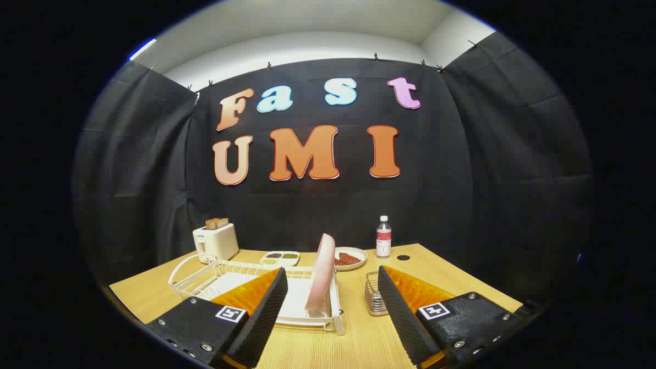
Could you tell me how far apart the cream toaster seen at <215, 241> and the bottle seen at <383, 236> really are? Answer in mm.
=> 639 mm
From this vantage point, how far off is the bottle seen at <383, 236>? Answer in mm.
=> 620 mm
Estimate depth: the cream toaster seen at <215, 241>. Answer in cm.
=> 55.3 cm
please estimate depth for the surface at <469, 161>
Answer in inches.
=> 30.2 in
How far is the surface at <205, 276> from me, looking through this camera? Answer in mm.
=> 419 mm
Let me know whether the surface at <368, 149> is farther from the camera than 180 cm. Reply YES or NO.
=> NO
